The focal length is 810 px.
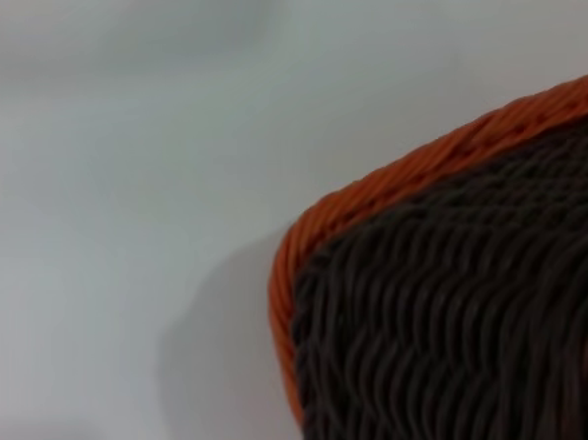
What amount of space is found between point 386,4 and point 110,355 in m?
0.196

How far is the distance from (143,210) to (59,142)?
43mm

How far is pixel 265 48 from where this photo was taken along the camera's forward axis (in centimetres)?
35.0

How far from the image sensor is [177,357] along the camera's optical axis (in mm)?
348

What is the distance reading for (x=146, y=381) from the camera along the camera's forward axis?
13.57 inches

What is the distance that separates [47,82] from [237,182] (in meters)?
0.087

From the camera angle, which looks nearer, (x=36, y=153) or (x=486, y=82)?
(x=36, y=153)

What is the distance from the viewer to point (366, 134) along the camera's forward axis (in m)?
0.371

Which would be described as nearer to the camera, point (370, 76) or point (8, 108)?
point (8, 108)

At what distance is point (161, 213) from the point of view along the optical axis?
34.0cm

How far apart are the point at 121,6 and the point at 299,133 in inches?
3.60

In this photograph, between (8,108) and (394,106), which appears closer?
(8,108)

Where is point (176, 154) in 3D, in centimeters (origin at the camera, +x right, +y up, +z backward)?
(-4.9, 2.8, -34.0)

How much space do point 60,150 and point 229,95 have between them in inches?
2.87

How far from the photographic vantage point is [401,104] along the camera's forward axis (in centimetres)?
37.6

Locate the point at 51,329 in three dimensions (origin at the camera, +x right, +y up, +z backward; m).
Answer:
(-0.096, -0.044, -0.328)

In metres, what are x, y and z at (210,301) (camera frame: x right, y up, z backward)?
(-0.036, -0.035, -0.352)

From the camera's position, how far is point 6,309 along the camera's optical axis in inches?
12.66

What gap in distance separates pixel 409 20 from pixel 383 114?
0.045 m

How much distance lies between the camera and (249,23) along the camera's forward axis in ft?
1.136

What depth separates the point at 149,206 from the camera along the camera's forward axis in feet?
1.109
